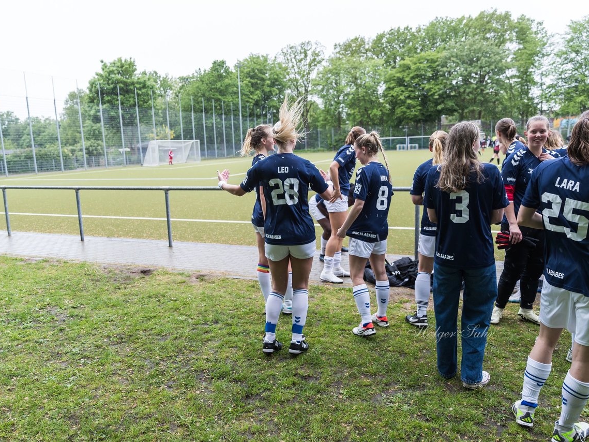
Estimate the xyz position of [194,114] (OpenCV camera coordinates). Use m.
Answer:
(-11.60, -12.35, 51.06)

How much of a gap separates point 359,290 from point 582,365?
189 cm

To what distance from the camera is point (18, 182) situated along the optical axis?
25.0m

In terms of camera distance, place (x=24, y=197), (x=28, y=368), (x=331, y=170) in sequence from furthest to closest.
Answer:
(x=24, y=197), (x=331, y=170), (x=28, y=368)

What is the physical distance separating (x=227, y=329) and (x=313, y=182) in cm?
177

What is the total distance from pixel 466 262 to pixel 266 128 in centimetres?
208

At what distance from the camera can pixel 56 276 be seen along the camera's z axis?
20.3 ft

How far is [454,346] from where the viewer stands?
335cm

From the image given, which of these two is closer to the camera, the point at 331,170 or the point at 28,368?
the point at 28,368

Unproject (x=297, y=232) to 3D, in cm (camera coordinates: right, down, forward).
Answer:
(2, 10, 362)

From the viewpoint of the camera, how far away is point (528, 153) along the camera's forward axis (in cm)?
422

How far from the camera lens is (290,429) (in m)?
2.82

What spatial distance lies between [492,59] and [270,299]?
62683 mm

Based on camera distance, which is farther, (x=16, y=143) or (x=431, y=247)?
(x=16, y=143)

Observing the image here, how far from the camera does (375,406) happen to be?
3.06 m

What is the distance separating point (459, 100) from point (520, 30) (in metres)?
14.3

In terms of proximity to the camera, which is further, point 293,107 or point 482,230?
point 293,107

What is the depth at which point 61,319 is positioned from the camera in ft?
15.3

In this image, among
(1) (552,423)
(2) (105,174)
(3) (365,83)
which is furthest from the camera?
(3) (365,83)

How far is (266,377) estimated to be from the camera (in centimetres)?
346

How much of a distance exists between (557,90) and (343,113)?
28121 mm

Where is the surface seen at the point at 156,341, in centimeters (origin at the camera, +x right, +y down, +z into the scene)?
(-130, 113, 412)

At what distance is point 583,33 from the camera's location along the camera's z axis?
48639mm
